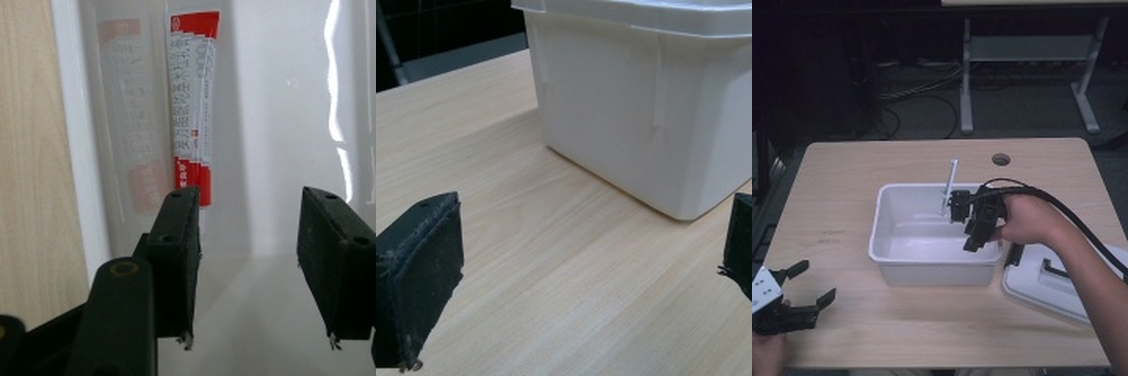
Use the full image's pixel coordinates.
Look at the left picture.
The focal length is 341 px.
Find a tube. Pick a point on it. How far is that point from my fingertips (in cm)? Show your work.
Where the fingertips would meet: at (242, 214), depth ≈ 11.2 cm
Tube: at (193, 110), depth ≈ 20.0 cm
Ahead = object depth - fingertip depth = 20.0 - 11.2 = 8.8 cm
Right of the fingertips ≈ -2.2 cm
Down from the fingertips ≈ -5.5 cm
Straight-line distance = √(ahead² + right² + down²) = √(8.8² + (-2.2)² + (-5.5)²) = 10.6 cm
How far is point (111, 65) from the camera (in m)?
0.215
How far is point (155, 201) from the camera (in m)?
0.225
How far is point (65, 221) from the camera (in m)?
0.226
